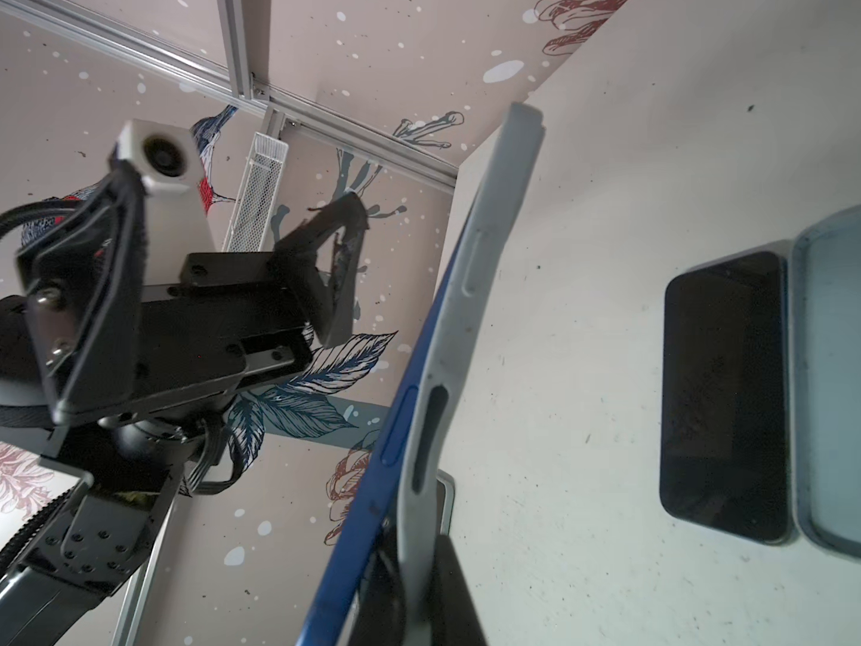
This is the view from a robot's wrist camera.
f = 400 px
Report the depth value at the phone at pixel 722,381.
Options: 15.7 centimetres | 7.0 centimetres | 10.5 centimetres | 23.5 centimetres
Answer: 23.5 centimetres
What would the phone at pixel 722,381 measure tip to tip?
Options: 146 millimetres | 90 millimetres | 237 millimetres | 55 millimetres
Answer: 146 millimetres
